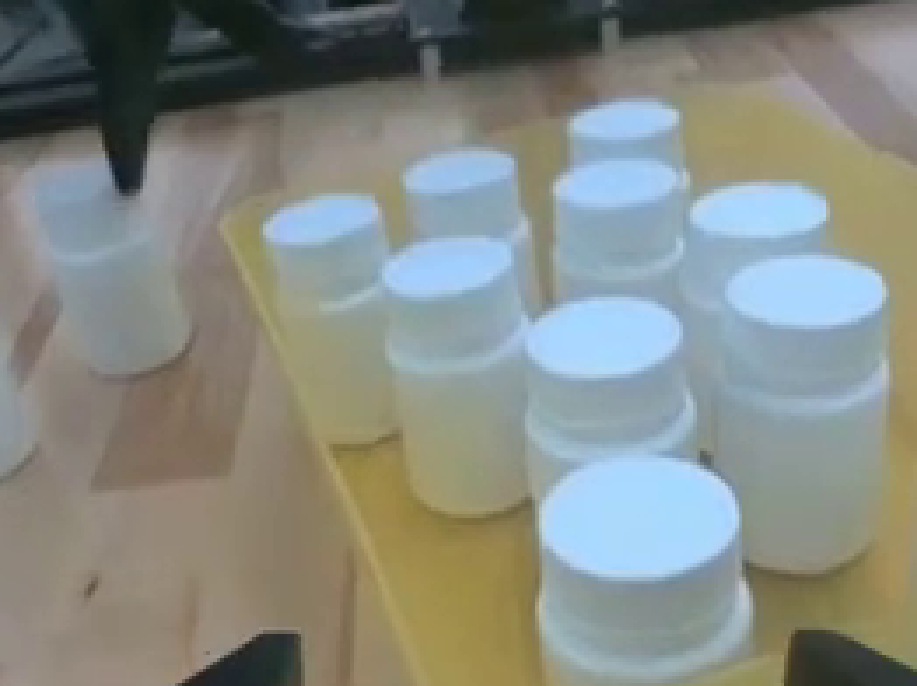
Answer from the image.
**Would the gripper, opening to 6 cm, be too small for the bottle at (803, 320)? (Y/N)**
N

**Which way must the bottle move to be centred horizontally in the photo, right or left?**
left

